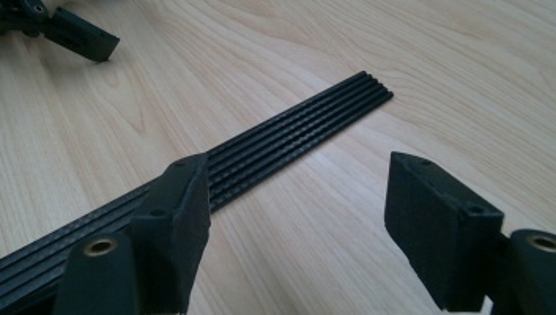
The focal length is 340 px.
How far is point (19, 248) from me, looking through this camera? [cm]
Around 16.0 cm.
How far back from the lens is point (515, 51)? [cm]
The depth is 23.6 cm.
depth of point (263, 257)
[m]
0.158 m, roughly.
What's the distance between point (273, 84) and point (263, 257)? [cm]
Close to 11.3 cm.
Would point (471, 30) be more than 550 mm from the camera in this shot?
No
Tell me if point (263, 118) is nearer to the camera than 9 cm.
No
